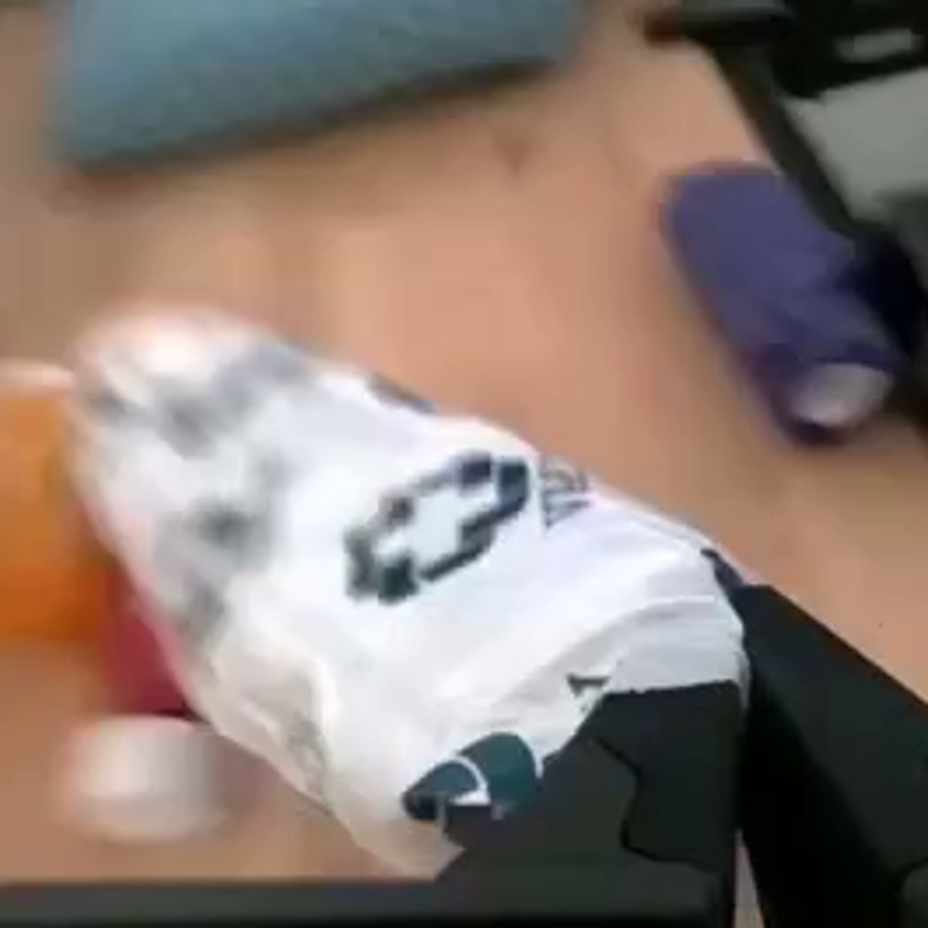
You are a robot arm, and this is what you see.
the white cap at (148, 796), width 35mm
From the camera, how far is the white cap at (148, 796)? 258mm
